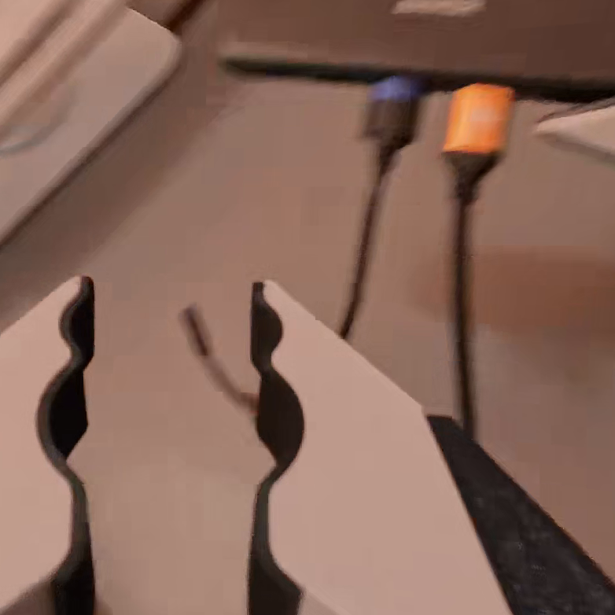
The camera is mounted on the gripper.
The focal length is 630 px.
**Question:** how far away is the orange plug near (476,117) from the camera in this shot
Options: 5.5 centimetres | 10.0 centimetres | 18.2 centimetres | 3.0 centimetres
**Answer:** 18.2 centimetres

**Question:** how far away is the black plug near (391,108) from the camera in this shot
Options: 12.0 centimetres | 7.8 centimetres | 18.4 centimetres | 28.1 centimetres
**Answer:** 18.4 centimetres

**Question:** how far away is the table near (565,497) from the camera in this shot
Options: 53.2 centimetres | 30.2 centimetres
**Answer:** 30.2 centimetres

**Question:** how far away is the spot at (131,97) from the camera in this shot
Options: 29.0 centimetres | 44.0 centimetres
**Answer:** 44.0 centimetres

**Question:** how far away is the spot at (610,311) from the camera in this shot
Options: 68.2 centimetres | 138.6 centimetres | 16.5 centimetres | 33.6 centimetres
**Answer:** 33.6 centimetres

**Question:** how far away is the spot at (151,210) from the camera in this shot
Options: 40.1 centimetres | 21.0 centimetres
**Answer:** 40.1 centimetres

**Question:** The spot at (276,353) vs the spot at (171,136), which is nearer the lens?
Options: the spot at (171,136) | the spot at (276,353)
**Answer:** the spot at (276,353)

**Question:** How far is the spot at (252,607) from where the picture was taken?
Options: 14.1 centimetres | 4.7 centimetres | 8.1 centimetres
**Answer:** 8.1 centimetres

